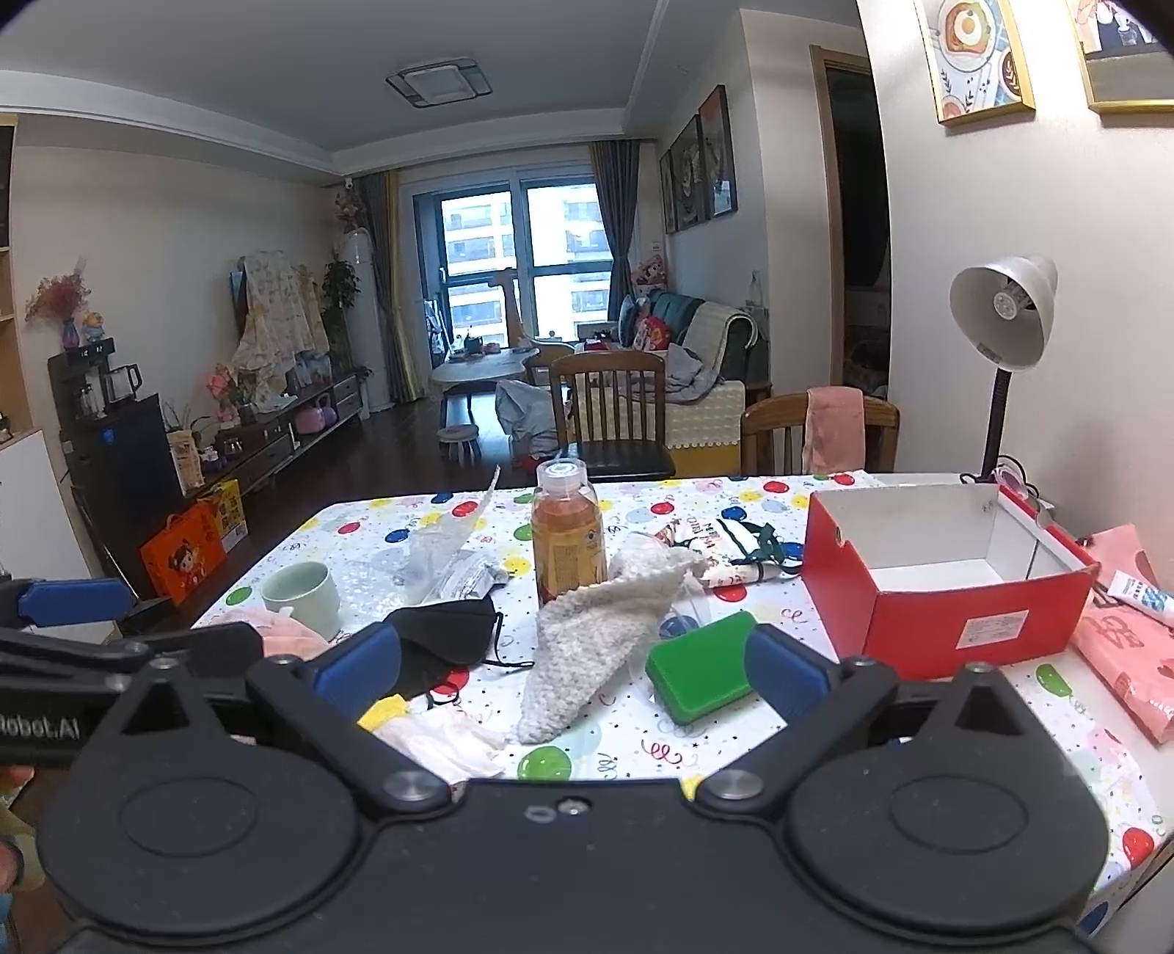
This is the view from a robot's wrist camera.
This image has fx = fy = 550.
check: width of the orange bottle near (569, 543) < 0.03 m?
no

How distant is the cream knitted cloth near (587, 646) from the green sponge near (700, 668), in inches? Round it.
4 in

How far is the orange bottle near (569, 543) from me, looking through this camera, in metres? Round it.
0.46 m

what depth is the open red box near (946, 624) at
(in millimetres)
373 mm

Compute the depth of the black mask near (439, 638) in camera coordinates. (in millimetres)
515 mm

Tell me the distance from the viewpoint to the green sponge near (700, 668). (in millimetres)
422 mm

